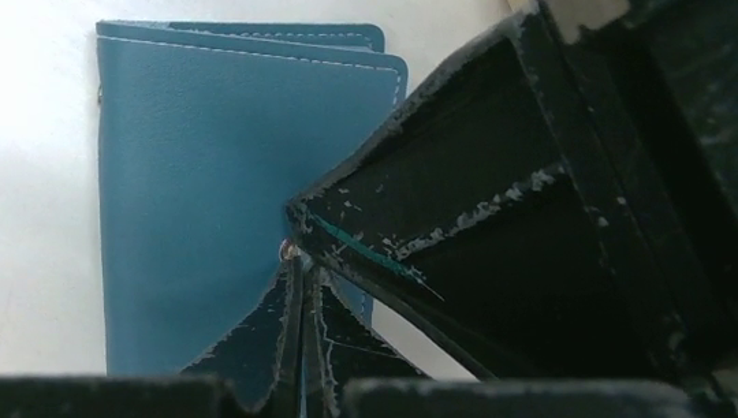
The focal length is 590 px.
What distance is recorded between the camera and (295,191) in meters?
0.147

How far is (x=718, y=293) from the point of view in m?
0.072

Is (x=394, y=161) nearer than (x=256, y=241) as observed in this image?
Yes

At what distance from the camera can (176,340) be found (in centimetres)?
14.5

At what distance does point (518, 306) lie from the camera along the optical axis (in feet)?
0.342

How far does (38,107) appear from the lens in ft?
0.413

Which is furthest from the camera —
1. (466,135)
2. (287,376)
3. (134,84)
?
(134,84)

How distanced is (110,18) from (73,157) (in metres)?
0.033

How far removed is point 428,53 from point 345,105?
0.135 feet

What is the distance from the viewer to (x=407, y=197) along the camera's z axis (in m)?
0.117

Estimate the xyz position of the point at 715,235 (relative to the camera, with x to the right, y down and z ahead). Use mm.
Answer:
(40, 3, 73)

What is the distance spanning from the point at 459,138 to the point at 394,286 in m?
0.036

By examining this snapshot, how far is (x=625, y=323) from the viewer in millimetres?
92

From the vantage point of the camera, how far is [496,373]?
105mm

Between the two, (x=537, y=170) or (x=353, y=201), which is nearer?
(x=537, y=170)

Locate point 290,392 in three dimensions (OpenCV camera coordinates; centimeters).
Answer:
(-0.9, 2.2, 6.9)

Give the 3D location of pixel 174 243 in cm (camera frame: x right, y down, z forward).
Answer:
(-4.7, 0.8, 13.8)

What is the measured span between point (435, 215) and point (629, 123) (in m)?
0.044

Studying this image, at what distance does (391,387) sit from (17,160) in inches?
4.91

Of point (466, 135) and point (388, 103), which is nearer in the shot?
point (466, 135)

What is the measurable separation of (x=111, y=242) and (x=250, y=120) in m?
0.044

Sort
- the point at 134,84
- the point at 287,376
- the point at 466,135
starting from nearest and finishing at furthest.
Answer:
the point at 287,376
the point at 466,135
the point at 134,84

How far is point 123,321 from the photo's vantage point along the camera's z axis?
0.460 feet
